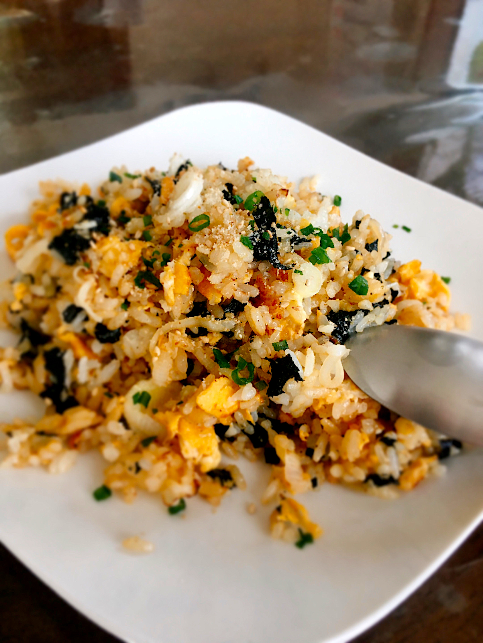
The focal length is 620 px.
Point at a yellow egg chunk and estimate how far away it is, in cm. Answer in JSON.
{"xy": [218, 398], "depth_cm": 22.0}
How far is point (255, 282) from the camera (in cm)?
22.2
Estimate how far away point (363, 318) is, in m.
0.227
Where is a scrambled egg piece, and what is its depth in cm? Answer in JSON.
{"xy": [295, 517], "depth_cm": 21.8}
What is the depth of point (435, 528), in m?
0.205
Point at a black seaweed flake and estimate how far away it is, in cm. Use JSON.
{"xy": [57, 381], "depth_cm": 25.4}
